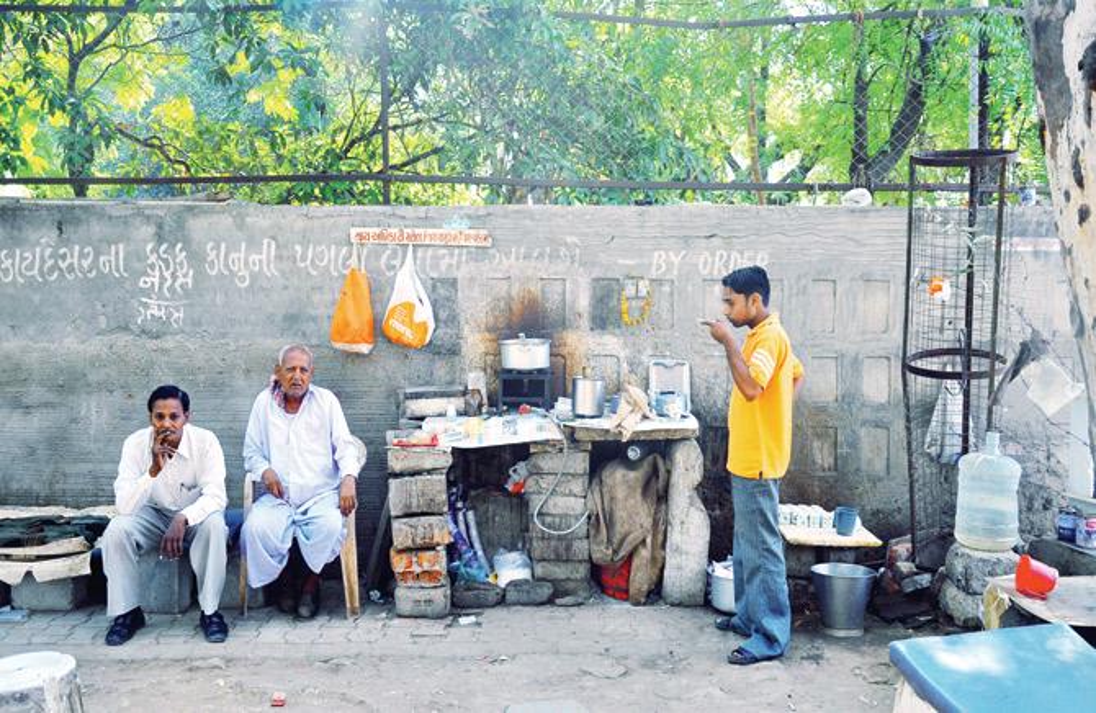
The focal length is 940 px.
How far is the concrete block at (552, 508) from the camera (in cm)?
606.2
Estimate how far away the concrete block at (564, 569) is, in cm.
609.8
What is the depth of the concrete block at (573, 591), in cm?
609.8
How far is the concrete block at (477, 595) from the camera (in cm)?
596.5
